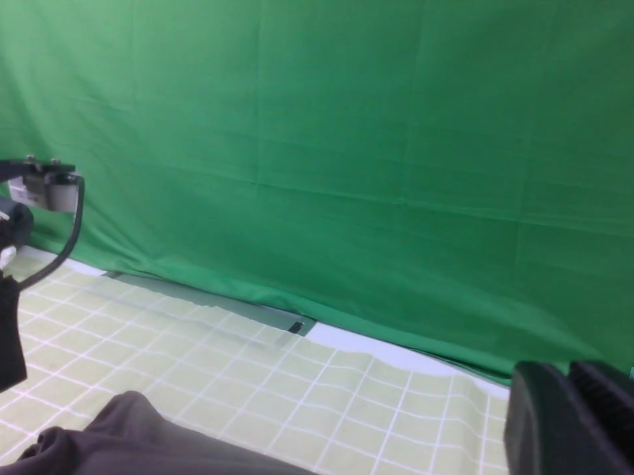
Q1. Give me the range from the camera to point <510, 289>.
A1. The picture puts point <510, 289> at a depth of 704 mm.

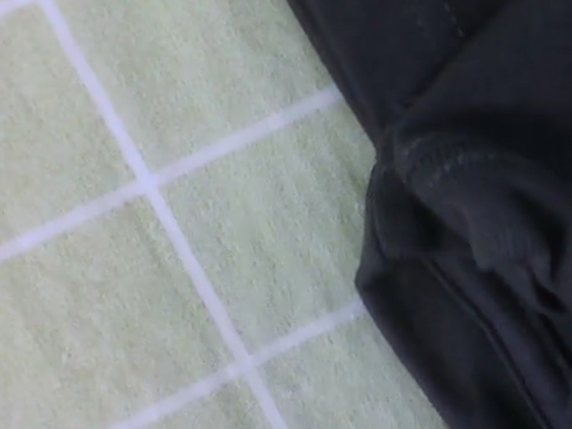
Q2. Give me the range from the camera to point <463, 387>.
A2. The picture puts point <463, 387> at a depth of 213 mm.

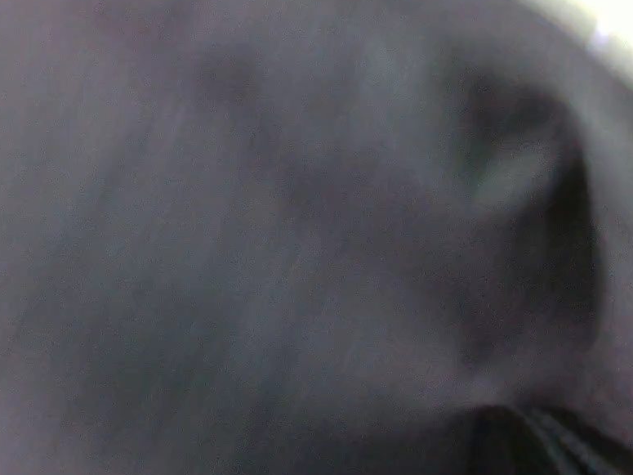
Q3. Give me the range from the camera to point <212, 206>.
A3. The picture puts point <212, 206> at a depth of 126 mm.

